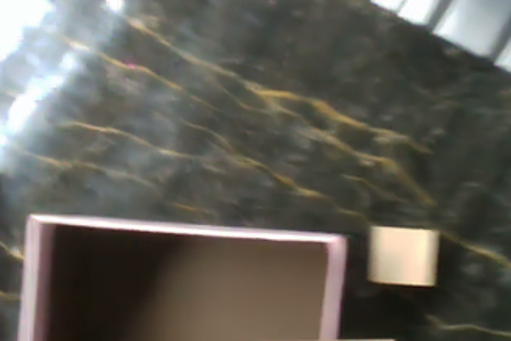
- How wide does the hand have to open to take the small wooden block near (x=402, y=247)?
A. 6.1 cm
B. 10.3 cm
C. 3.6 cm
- C
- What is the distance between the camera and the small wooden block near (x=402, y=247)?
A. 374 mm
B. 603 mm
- A
